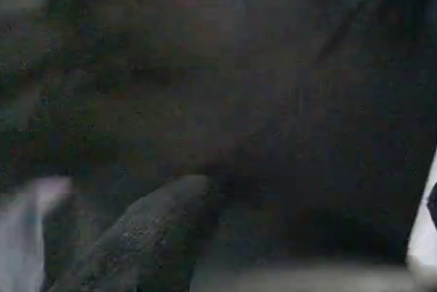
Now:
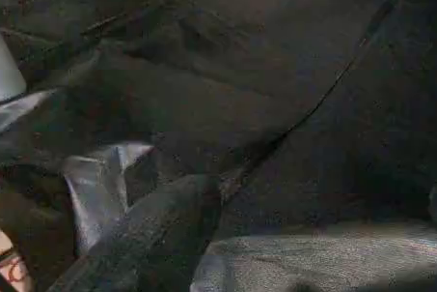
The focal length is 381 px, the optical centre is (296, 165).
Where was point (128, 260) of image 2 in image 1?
on the gripper
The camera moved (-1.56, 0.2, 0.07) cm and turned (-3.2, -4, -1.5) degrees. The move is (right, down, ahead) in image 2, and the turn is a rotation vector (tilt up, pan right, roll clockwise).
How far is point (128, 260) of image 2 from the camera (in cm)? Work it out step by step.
Same point in image 1: it moves with the camera, so can't triangulate
Depth: about 6.8 cm
